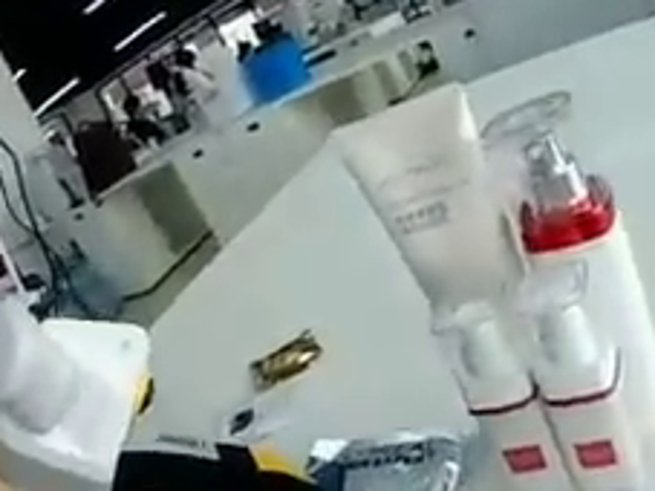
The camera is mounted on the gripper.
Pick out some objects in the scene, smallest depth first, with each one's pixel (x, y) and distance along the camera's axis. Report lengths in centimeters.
1. white cosmetic tube: [422, 166], 24.3 cm
2. blue box: [275, 70], 292.9 cm

